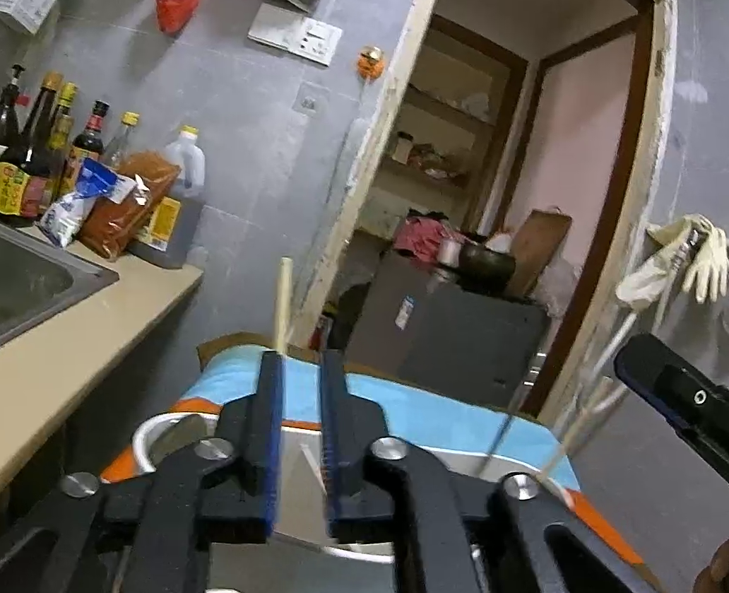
The range from the camera to the spot at pixel (x=343, y=347) is 1.81 meters.
From the viewpoint of this photo, the spot at pixel (x=10, y=20) is 0.45 meters away.
Of the two, the spot at pixel (x=373, y=188) and the spot at pixel (x=12, y=271), the farther is the spot at pixel (x=373, y=188).
Between the spot at pixel (x=491, y=195) and the spot at pixel (x=12, y=271), the distance is 2.09 meters.
